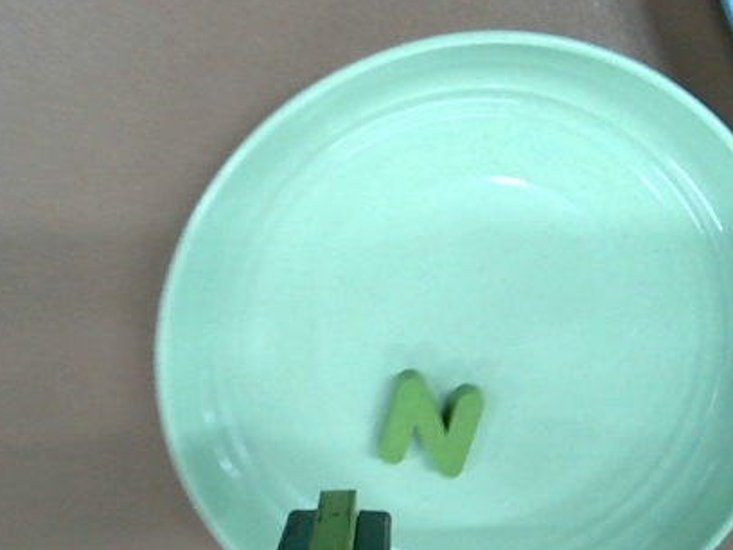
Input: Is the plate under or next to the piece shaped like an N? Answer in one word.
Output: Under
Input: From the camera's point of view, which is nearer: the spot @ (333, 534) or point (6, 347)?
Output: It's the spot @ (333, 534).
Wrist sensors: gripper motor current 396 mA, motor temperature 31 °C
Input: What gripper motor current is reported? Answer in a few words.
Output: 396 mA
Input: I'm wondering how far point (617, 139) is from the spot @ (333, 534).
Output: Around 14.6 cm.
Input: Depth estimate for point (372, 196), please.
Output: Somewhere near 21.9 cm.
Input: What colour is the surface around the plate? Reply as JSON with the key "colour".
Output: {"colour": "brown"}
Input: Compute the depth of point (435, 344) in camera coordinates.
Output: 23.0 cm.
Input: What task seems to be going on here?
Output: The gripper seems to be moving small pieces, including one shaped like a letter, to or from a plate.
